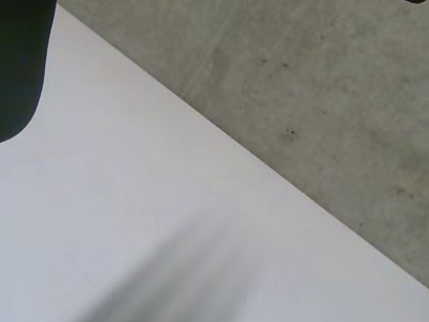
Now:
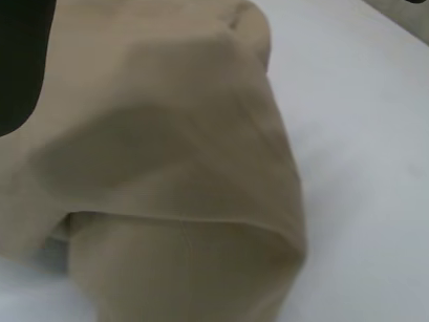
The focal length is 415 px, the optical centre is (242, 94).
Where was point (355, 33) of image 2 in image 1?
[140, 113]
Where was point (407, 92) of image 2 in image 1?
[178, 170]
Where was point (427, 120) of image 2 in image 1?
[190, 195]
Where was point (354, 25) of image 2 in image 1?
[141, 106]
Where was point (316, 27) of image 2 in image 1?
[101, 109]
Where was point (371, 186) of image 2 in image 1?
[119, 268]
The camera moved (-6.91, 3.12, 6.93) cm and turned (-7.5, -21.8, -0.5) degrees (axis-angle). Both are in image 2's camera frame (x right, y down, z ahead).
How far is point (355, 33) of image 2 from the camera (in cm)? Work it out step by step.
In image 1: (140, 113)
Lens distortion: small
Without the rotation = (140, 113) rotated by (7.5, 21.8, 0.5) degrees = (301, 58)
Parallax in x = 301 - 355 = -54 px
Pixels from centre = 301 - 242 = 59 px
Depth = (focal length × move right - pixels from centre × move ahead) / parallax = (415 × (-6.91) - 59 × 6.93) / (-54) = (-2867.65 - 408.87) / (-54) = -3276.52 / (-54) = 60.7 cm
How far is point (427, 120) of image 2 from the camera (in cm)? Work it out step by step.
In image 1: (190, 195)
Lens distortion: small
Without the rotation = (190, 195) rotated by (7.5, 21.8, 0.5) degrees = (349, 140)
Parallax in x = 349 - 427 = -78 px
Pixels from centre = 349 - 242 = 107 px
Depth = (focal length × move right - pixels from centre × move ahead) / parallax = (415 × (-6.91) - 107 × 6.93) / (-78) = (-2867.65 - 741.51) / (-78) = -3609.16 / (-78) = 46.3 cm
